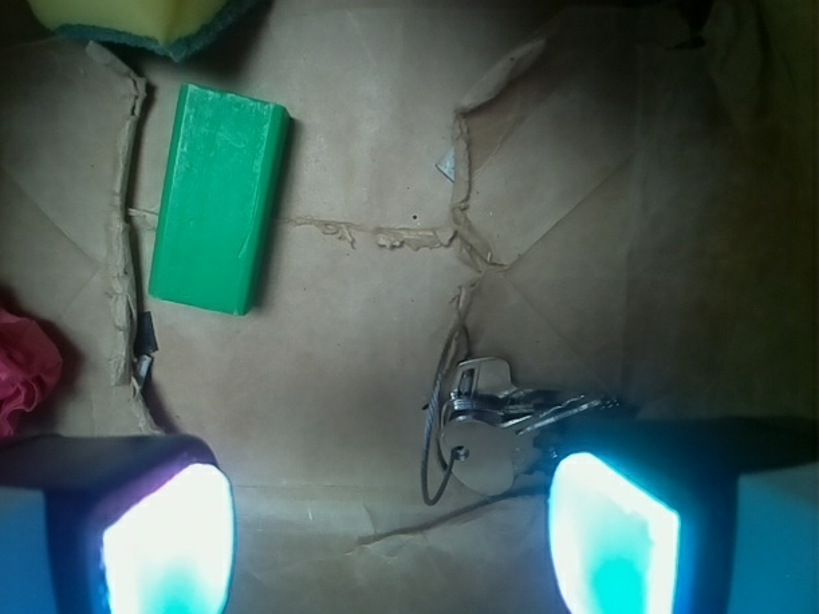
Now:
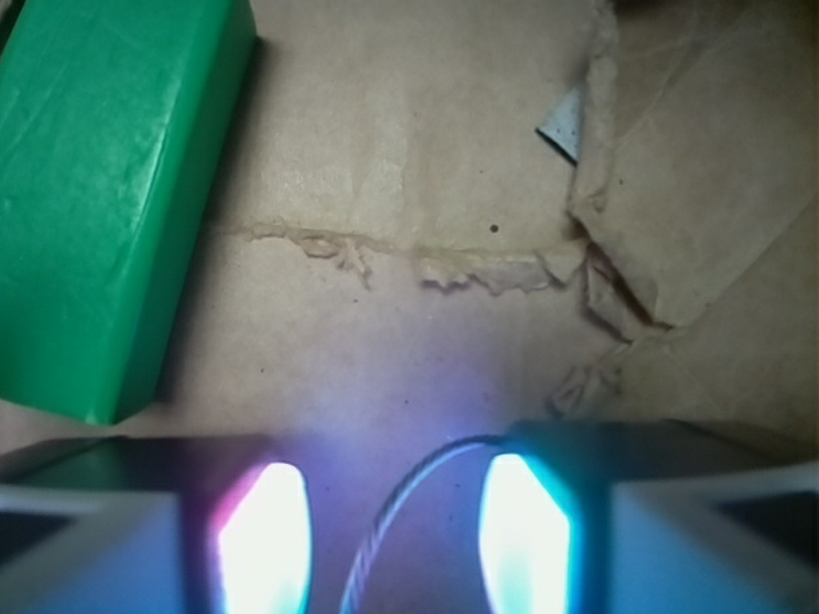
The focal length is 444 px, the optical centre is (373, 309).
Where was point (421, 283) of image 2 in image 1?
[379, 245]
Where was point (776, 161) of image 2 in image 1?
[567, 176]
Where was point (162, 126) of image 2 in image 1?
[256, 184]
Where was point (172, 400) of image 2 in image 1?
[261, 305]
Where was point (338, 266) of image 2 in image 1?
[338, 238]
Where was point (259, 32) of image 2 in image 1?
[291, 115]
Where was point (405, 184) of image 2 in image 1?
[370, 196]
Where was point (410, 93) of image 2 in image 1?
[371, 148]
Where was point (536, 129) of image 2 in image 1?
[436, 165]
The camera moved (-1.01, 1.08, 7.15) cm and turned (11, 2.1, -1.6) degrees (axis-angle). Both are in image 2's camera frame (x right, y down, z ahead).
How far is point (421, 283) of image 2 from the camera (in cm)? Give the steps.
Same point in image 1: (379, 245)
Lens distortion: small
Corrected for the turn = (379, 245) rotated by (-11, -2.1, 1.6) degrees = (363, 331)
Shift in x = 363 - 421 = -58 px
Pixels from centre = 363 - 373 = -10 px
Depth = (focal length × move right - pixels from centre × move ahead) / shift = (444 × (-1.01) - (-10) × 7.15) / (-58) = (-448.44 - (-71.5)) / (-58) = -376.94 / (-58) = 6.5 cm
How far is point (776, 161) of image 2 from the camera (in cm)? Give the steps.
Same point in image 1: (567, 176)
Lens distortion: too large to triangulate
Estimated depth ≈ 6.2 cm
